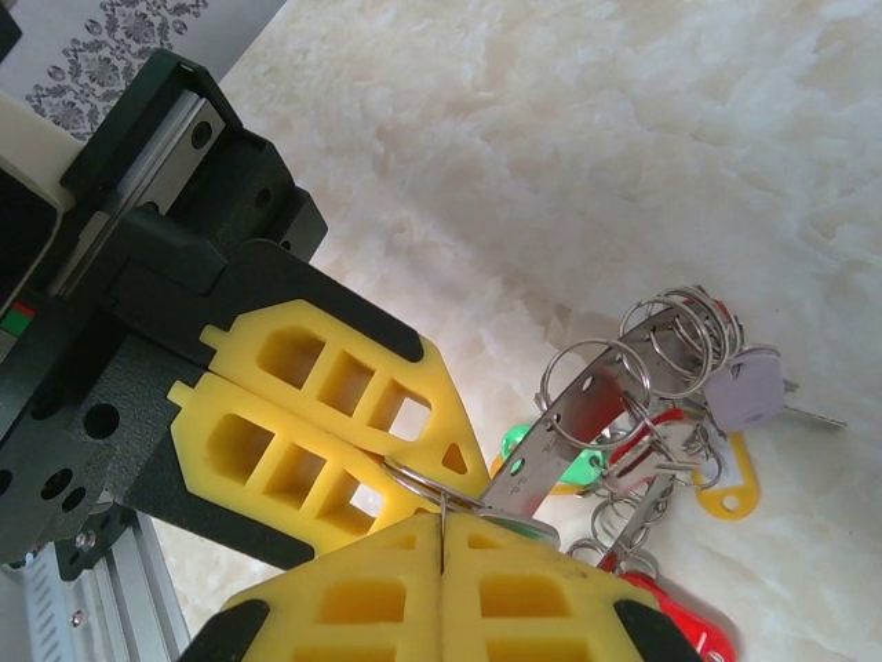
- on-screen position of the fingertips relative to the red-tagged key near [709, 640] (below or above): Above.
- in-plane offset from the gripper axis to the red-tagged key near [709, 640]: 0.10 m right, then 0.11 m down.
